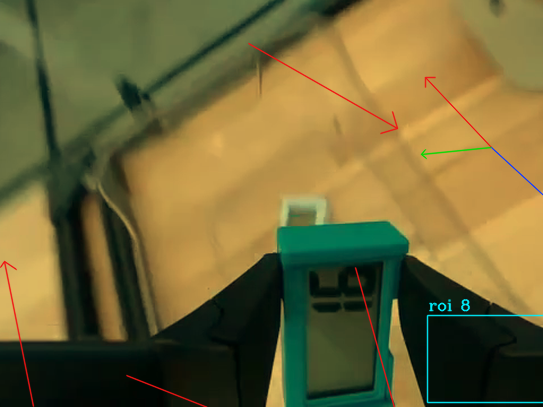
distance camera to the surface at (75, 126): 193 centimetres
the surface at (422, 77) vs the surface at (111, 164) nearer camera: The surface at (422, 77)
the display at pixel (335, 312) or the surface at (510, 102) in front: The display at pixel (335, 312)
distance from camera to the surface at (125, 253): 34 centimetres
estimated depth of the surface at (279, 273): 9 centimetres
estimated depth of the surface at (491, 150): 25 centimetres
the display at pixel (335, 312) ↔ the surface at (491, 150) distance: 21 centimetres
